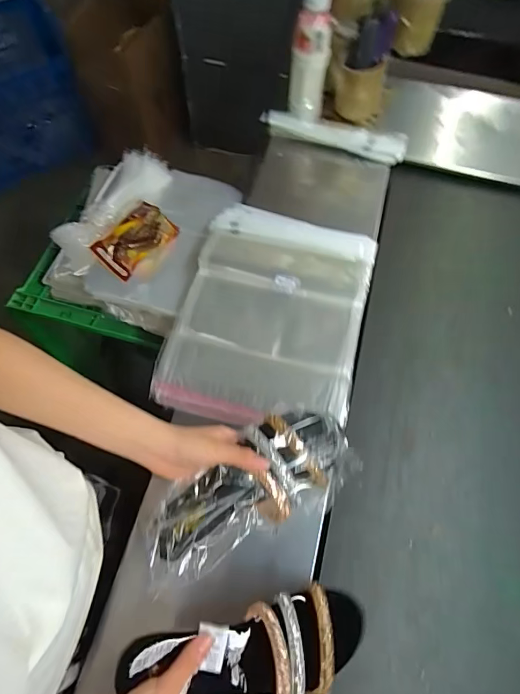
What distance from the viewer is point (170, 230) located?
750 millimetres

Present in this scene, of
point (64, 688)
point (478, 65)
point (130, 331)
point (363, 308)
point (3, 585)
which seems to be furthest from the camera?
point (478, 65)

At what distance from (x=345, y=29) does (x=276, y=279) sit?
1.496ft

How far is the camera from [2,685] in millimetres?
274

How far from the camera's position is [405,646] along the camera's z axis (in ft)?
1.677

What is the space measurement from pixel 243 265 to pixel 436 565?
0.515 metres

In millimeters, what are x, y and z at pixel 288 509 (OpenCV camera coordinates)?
(30, 173, 446)

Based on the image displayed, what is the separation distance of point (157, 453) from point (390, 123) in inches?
34.47

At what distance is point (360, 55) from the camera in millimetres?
732

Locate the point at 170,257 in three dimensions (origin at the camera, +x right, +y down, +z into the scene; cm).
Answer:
(-15.7, -15.8, 73.6)

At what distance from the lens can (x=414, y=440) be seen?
62.3 centimetres

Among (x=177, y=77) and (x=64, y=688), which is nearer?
(x=64, y=688)

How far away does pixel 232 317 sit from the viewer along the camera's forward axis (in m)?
0.659

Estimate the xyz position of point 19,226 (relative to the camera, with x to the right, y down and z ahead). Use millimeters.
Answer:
(-1201, -601, 2090)

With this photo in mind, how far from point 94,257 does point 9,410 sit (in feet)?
1.371

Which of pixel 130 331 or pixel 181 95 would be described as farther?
pixel 181 95

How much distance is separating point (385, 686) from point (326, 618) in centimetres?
17.6

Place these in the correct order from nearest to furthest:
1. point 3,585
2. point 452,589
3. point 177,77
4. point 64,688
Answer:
point 3,585 → point 64,688 → point 452,589 → point 177,77

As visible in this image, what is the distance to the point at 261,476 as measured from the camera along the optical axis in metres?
0.431

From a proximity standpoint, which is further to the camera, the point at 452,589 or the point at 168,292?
the point at 168,292

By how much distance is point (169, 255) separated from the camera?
73.8 centimetres

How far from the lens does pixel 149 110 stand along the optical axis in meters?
1.748

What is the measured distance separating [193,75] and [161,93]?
18.0 cm
